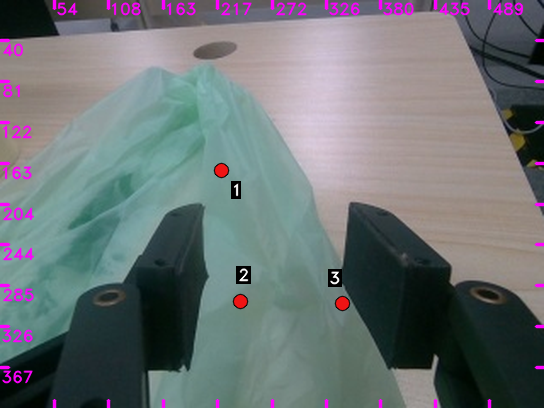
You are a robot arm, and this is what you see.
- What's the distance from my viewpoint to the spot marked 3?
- 0.143 meters
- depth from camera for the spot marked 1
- 0.213 meters
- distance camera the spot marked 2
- 0.164 meters
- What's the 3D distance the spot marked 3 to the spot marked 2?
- 0.046 meters
